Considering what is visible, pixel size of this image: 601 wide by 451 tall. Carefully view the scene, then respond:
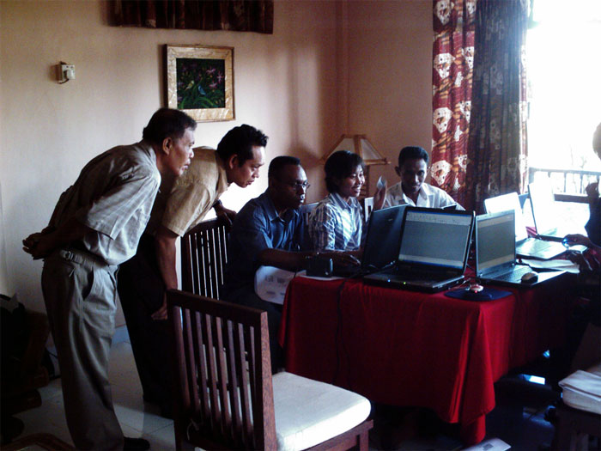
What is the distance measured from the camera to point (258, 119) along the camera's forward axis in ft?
14.6

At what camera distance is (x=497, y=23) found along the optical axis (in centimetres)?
405

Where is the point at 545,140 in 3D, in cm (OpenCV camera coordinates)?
(168, -58, 432)

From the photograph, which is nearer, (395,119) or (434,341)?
(434,341)

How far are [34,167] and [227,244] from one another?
1176 millimetres

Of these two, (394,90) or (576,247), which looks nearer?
(576,247)

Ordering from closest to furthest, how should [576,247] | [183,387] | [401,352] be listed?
[183,387]
[401,352]
[576,247]

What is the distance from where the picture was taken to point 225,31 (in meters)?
4.16

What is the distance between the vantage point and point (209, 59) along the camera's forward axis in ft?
13.3

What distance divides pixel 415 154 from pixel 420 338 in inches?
56.7

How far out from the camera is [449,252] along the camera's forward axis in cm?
247

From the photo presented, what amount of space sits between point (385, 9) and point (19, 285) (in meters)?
3.20

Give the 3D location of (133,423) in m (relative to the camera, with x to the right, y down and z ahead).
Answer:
(-0.75, 0.89, 2.84)

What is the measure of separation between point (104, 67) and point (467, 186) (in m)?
2.46

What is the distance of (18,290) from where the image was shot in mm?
3355

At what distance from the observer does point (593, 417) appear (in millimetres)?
1930

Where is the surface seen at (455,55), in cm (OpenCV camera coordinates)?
(106, -116, 430)

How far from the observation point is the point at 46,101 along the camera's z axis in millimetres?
3369

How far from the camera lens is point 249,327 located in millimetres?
1654

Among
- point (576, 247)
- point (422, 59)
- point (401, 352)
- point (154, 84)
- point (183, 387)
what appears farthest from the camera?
point (422, 59)

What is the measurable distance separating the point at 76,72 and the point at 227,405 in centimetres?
240

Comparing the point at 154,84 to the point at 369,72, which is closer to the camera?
the point at 154,84

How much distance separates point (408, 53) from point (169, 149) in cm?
280
